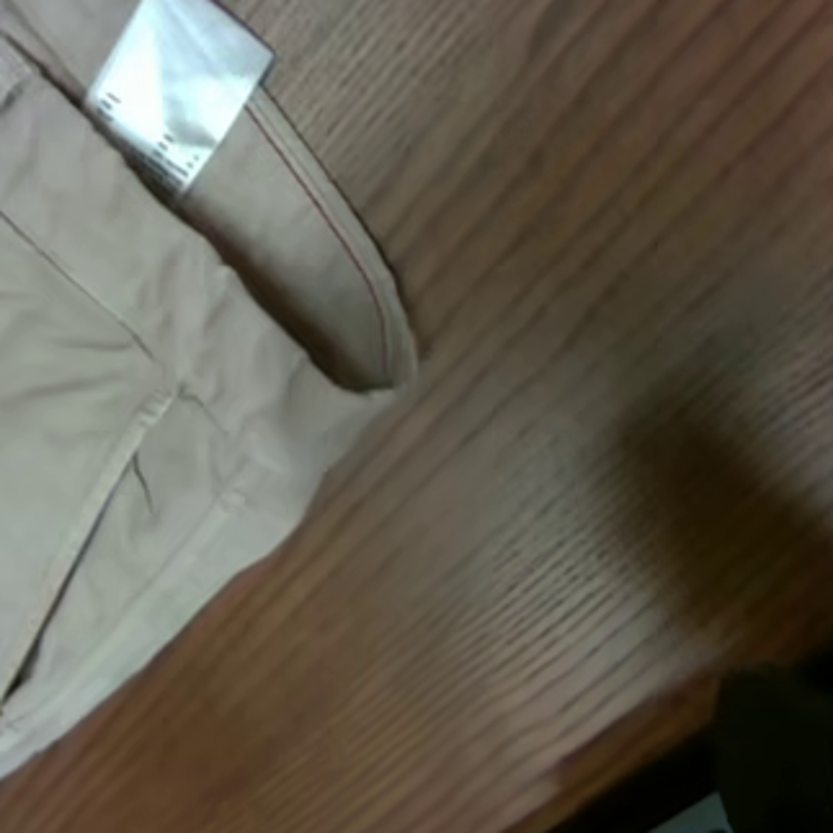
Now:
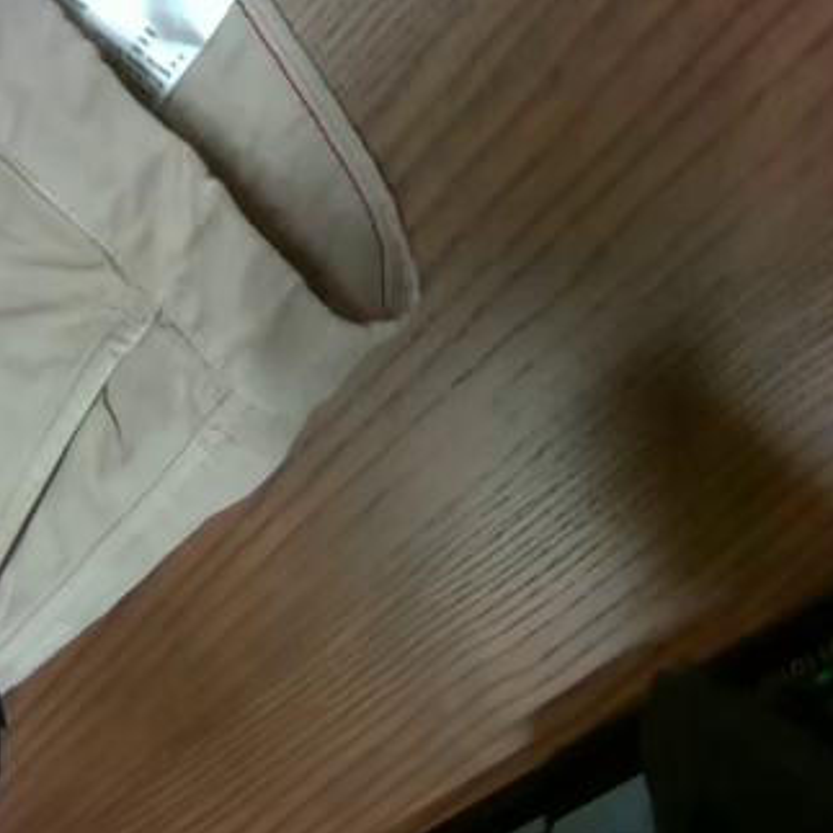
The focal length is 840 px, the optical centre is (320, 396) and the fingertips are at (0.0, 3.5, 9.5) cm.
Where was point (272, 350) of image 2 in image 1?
[283, 419]
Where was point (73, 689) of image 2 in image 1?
[113, 744]
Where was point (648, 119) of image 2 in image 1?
[626, 195]
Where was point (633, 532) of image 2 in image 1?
[642, 583]
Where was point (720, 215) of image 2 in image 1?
[702, 279]
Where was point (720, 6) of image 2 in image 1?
[685, 90]
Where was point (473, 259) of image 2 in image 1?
[471, 327]
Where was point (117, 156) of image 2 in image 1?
[140, 248]
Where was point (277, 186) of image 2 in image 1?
[286, 269]
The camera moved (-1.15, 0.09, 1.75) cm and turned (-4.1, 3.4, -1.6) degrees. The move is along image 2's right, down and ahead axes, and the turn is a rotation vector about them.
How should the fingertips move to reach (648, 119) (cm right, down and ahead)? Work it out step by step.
Match in image 1: (626, 195)
Lens distortion: small
Corrected for the turn = (626, 195) rotated by (4.1, -3.4, 1.6) degrees = (582, 143)
Disparity in x = 582 - 648 = -66 px
Pixels from centre = 582 - 320 = 262 px
Depth = (focal length * move right - pixels from centre * move ahead) / disparity = (840 * (-1.15) - 262 * 1.75) / (-66) = (-966 - 458.5) / (-66) = -1424.5 / (-66) = 21.6 cm
Right of the camera = (x - centre x) * depth / focal length = (648 - 320) * 21.6 / 840 = 8.4 cm
Down from the camera = (y - centre y) * depth / focal length = (119 - 396) * 21.6 / 840 = -7.1 cm
From the fingertips = (right, down, depth) - fingertips = (8.4, -7.1, 21.6) - (0.0, 3.5, 9.5) = (8.4, -10.6, 12.1) cm
Between the fingers? no
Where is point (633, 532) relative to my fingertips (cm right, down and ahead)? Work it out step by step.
Match in image 1: (642, 583)
Lens distortion: small
Corrected for the turn = (642, 583) rotated by (4.1, -3.4, 1.6) degrees = (578, 526)
Disparity in x = 578 - 633 = -55 px
Pixels from centre = 578 - 320 = 258 px
Depth = (focal length * move right - pixels from centre * move ahead) / disparity = (840 * (-1.15) - 258 * 1.75) / (-55) = (-966 - 451.5) / (-55) = -1417.5 / (-55) = 25.8 cm
Right of the camera = (x - centre x) * depth / focal length = (633 - 320) * 25.8 / 840 = 9.6 cm
Down from the camera = (y - centre y) * depth / focal length = (532 - 396) * 25.8 / 840 = 4.2 cm
From the fingertips = (right, down, depth) - fingertips = (9.6, 4.2, 25.8) - (0.0, 3.5, 9.5) = (9.6, 0.7, 16.3) cm
Between the fingers? no
